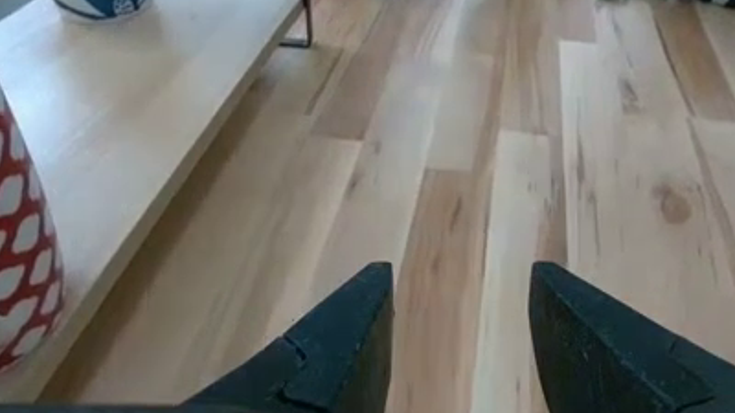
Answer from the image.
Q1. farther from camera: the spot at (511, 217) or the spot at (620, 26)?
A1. the spot at (620, 26)

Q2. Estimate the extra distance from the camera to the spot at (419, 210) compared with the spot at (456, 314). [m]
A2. 0.055 m

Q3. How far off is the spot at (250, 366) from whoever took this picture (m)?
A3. 0.069 m

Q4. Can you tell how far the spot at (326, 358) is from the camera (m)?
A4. 0.070 m

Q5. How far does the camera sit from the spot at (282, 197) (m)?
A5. 0.358 m

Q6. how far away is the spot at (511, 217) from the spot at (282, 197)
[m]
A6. 0.135 m

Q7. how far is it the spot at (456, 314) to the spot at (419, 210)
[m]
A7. 0.076 m

